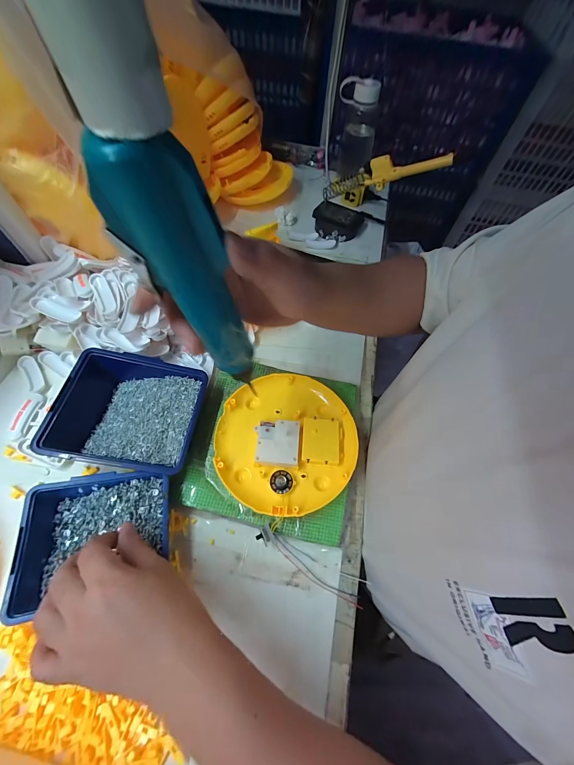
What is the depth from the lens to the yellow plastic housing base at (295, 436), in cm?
38.5
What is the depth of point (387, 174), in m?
0.520
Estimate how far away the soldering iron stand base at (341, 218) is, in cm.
63.2
